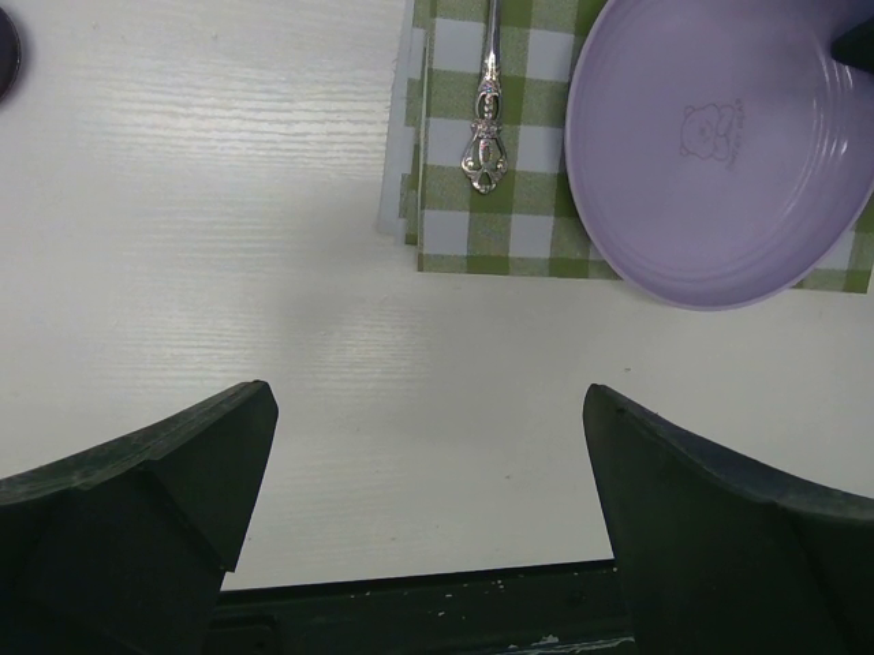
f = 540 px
- L/R offset from the fingertips to the green-and-white checked cloth at (451, 235) (mm; count right as positive): 7
- L/R offset from the fingertips to the ornate silver cutlery handle at (484, 137) (mm; use signs: + is right): 25
- fingers to the ornate silver cutlery handle at (484, 137) forward along the gripper's pointing direction (mm): 183
- forward reach from the fingertips to the green-and-white checked cloth at (451, 235) (mm): 149
